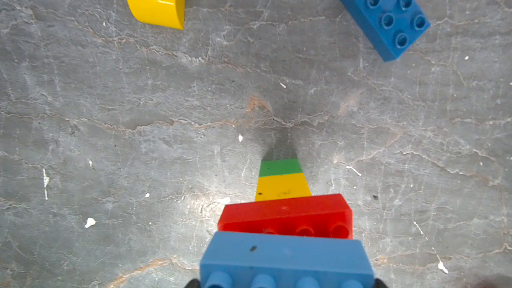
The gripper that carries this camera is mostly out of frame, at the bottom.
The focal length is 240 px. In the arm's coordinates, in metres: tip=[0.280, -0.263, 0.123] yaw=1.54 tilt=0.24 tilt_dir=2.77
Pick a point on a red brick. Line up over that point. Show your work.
Red brick: at (286, 213)
Spot straight below the gripper: (285, 287)
Offset right in the image ≈ 0.003 m
Offset up in the image ≈ 0.018 m
Image right, in the arm's axes = (cos(yaw), sin(yaw)) = (cos(1.54), sin(1.54)) = (0.031, 1.000)
Image up, in the arm's axes = (-sin(yaw), cos(yaw)) = (-1.000, 0.031)
Move = offset right × image right + offset up × image up = 0.003 × (0.031, 1.000) + 0.018 × (-1.000, 0.031) = (-0.018, 0.004) m
New position = tip + move = (0.280, -0.263) + (-0.018, 0.004) = (0.262, -0.259) m
Distance to move = √((-0.018)² + 0.004²) = 0.018 m
Lined up before the move (within 0.02 m)? 0.018 < 0.02, so yes
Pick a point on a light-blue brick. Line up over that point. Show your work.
Light-blue brick: at (286, 257)
Spot straight below the gripper: (285, 287)
Offset right in the image ≈ 0.001 m
Offset up in the image ≈ 0.016 m
Image right, in the arm's axes = (cos(yaw), sin(yaw)) = (cos(1.54), sin(1.54)) = (0.031, 1.000)
Image up, in the arm's axes = (-sin(yaw), cos(yaw)) = (-1.000, 0.031)
Move = offset right × image right + offset up × image up = 0.001 × (0.031, 1.000) + 0.016 × (-1.000, 0.031) = (-0.016, 0.001) m
New position = tip + move = (0.280, -0.263) + (-0.016, 0.001) = (0.264, -0.262) m
Distance to move = √((-0.016)² + 0.001²) = 0.016 m
Lined up before the move (within 0.02 m)? 0.016 < 0.02, so yes
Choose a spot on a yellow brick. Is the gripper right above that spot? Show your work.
Yellow brick: at (282, 187)
Spot straight below the gripper: (285, 287)
Offset right in the image ≈ 0.004 m
Offset up in the image ≈ 0.016 m
Image right, in the arm's axes = (cos(yaw), sin(yaw)) = (cos(1.54), sin(1.54)) = (0.031, 1.000)
Image up, in the arm's axes = (-sin(yaw), cos(yaw)) = (-1.000, 0.031)
Move = offset right × image right + offset up × image up = 0.004 × (0.031, 1.000) + 0.016 × (-1.000, 0.031) = (-0.016, 0.004) m
New position = tip + move = (0.280, -0.263) + (-0.016, 0.004) = (0.264, -0.259) m
Distance to move = √((-0.016)² + 0.004²) = 0.016 m
Lined up (within 0.02 m)? 0.016 < 0.02, so yes
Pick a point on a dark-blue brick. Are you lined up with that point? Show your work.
Dark-blue brick: at (382, 1)
Spot straight below the gripper: (285, 287)
Offset right in the image ≈ 0.076 m
Offset up in the image ≈ 0.126 m
Image right, in the arm's axes = (cos(yaw), sin(yaw)) = (cos(1.54), sin(1.54)) = (0.031, 1.000)
Image up, in the arm's axes = (-sin(yaw), cos(yaw)) = (-1.000, 0.031)
Move = offset right × image right + offset up × image up = 0.076 × (0.031, 1.000) + 0.126 × (-1.000, 0.031) = (-0.124, 0.080) m
New position = tip + move = (0.280, -0.263) + (-0.124, 0.080) = (0.156, -0.183) m
Distance to move = √((-0.124)² + 0.080²) = 0.148 m
Lined up (within 0.02 m)? 0.148 ≥ 0.02, so no
